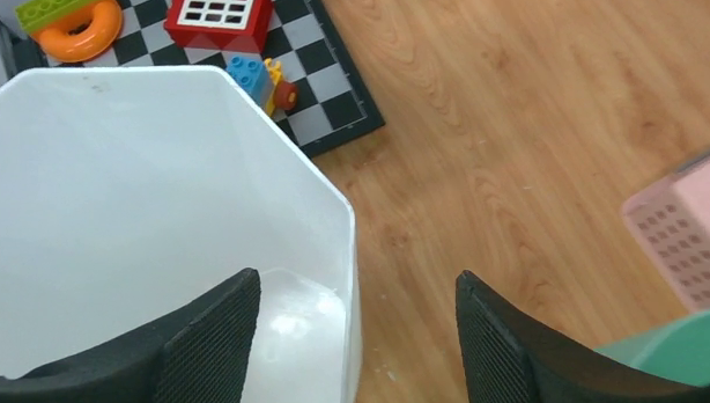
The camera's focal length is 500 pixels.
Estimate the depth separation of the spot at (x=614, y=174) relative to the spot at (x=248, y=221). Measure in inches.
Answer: In this image, the spot at (x=614, y=174) is behind the spot at (x=248, y=221) by roughly 4.0 inches.
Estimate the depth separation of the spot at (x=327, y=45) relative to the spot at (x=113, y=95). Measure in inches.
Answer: In this image, the spot at (x=327, y=45) is behind the spot at (x=113, y=95) by roughly 11.7 inches.
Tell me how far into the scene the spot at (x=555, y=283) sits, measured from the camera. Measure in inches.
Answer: The spot at (x=555, y=283) lies at roughly 17.5 inches from the camera.
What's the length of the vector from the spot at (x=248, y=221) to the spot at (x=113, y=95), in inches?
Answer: distance from the spot at (x=248, y=221) to the spot at (x=113, y=95) is roughly 6.0 inches
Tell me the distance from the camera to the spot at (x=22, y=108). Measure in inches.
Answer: The z-distance from the camera to the spot at (x=22, y=108) is 9.0 inches.
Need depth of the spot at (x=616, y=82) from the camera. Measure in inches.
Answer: In this image, the depth of the spot at (x=616, y=82) is roughly 19.8 inches.
